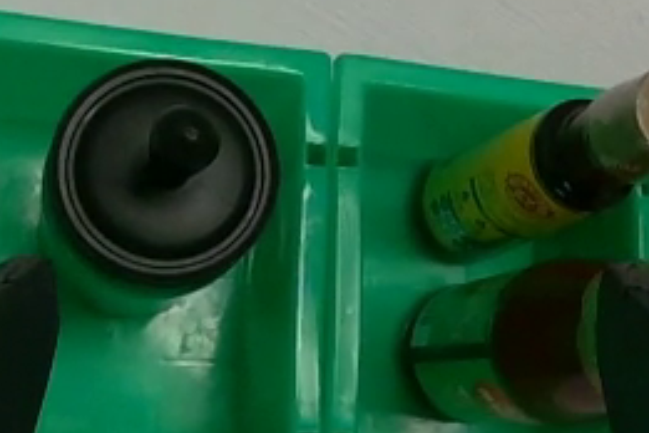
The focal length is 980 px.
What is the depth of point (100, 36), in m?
0.296
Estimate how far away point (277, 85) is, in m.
0.315
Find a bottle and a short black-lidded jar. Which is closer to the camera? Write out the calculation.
Bottle: at (570, 160), depth ~ 29.0 cm
Short black-lidded jar: at (162, 172), depth ~ 24.4 cm
Depths: 24.4 < 29.0
Answer: short black-lidded jar
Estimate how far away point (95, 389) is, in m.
0.346
